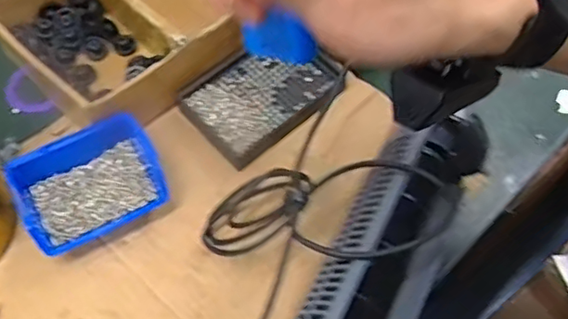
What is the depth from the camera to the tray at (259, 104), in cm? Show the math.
Opposite edges: (208, 141), (324, 52)
Real size across the line of sight ≈ 13.4 cm
Size in pixels = √((324 − 208)² + (141 − 52)²) = 146 px
Focal length ≈ 590 px
Depth = focal length × real size / size in pixels = 590 × 13.4 / 146 = 54.2 cm
